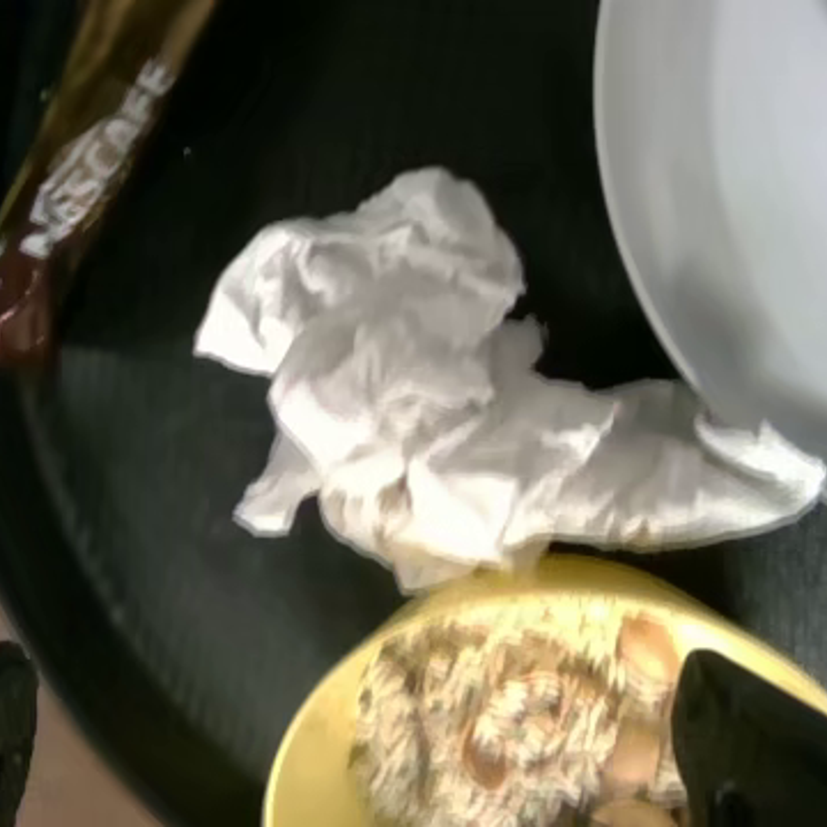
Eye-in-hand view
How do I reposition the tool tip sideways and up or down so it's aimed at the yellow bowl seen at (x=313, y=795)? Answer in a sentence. That's 0.9 cm left and 8.8 cm down.
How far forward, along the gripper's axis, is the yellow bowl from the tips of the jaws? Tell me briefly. Estimated 5.3 cm.
